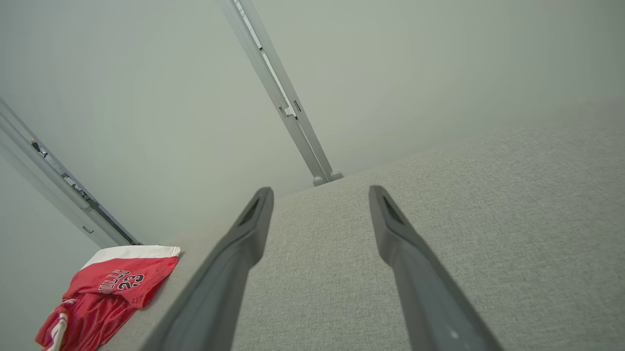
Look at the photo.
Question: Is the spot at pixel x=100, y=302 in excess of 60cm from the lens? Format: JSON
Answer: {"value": false}

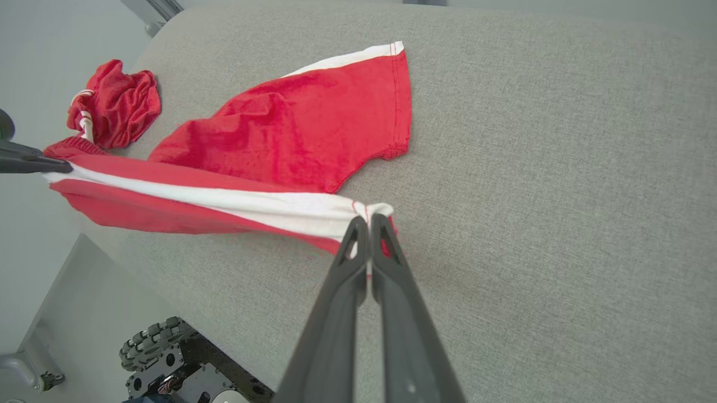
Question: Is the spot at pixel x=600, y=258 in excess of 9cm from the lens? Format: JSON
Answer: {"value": true}

